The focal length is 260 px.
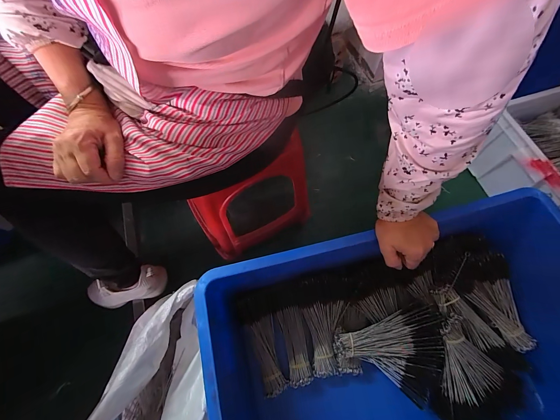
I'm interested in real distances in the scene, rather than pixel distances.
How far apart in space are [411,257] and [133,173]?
0.421 m

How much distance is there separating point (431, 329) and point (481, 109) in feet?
1.421

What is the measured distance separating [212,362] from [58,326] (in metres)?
0.795

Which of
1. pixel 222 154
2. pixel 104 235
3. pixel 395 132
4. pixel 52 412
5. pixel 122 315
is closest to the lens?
pixel 395 132

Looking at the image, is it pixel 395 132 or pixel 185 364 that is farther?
pixel 185 364

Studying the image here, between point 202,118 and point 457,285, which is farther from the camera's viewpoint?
point 457,285

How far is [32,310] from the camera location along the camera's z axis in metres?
0.769

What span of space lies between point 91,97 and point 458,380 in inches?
29.98

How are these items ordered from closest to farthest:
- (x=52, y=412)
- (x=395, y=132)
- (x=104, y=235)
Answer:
1. (x=395, y=132)
2. (x=104, y=235)
3. (x=52, y=412)

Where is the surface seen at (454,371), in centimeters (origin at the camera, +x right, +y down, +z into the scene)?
(33.1, 30.6, 49.1)

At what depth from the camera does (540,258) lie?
44.8 cm

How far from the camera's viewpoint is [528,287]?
47.3cm

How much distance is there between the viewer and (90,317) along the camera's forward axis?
0.936 metres

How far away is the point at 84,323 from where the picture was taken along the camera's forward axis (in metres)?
0.914

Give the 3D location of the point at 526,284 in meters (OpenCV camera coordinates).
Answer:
(0.452, 0.136, 0.476)

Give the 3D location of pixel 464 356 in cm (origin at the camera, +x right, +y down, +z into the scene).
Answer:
(35.0, 27.9, 49.2)

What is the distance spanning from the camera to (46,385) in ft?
2.404

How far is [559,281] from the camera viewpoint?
427 mm

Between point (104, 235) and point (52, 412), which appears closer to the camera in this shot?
point (104, 235)

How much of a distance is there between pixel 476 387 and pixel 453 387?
0.133 feet

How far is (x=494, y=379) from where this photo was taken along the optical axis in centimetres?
48.2

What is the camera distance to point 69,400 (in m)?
0.787

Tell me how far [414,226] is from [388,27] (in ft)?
0.955
